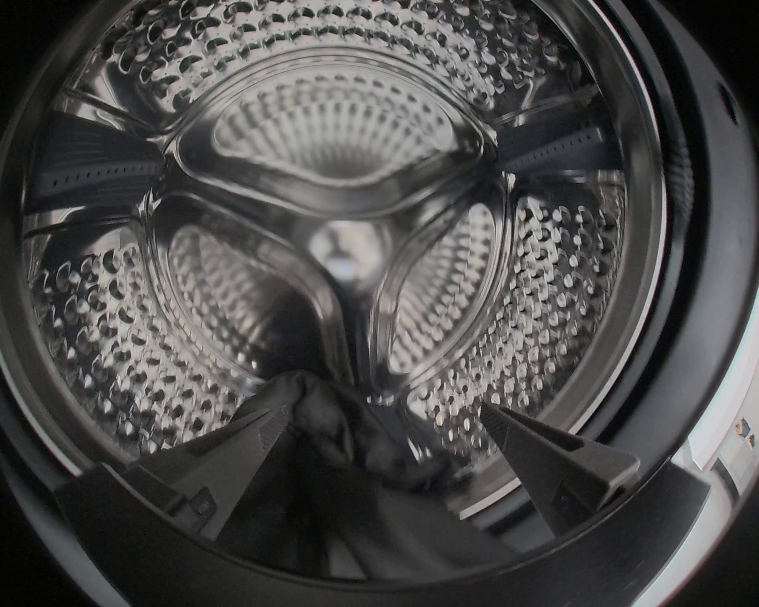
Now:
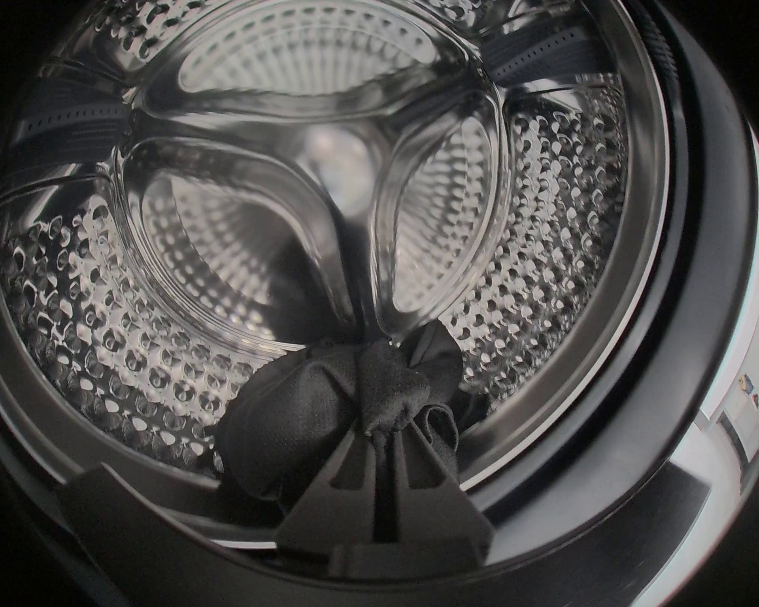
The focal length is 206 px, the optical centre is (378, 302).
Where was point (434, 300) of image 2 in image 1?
[426, 365]
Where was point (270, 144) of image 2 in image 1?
[288, 228]
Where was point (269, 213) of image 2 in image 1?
[284, 286]
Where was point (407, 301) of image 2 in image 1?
[401, 361]
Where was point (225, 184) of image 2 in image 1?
[244, 251]
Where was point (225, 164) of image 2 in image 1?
[247, 236]
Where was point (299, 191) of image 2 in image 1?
[312, 273]
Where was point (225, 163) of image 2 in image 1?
[247, 234]
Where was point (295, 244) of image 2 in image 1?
[304, 315]
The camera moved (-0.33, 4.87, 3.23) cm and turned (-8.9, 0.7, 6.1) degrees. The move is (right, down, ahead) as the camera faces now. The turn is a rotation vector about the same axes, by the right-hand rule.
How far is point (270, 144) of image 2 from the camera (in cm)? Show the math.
Match in image 1: (288, 228)
Lens distortion: too large to triangulate
Estimated depth ≈ 14.1 cm
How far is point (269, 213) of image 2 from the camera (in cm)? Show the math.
Match in image 1: (284, 286)
Lens distortion: too large to triangulate
Estimated depth ≈ 18.0 cm
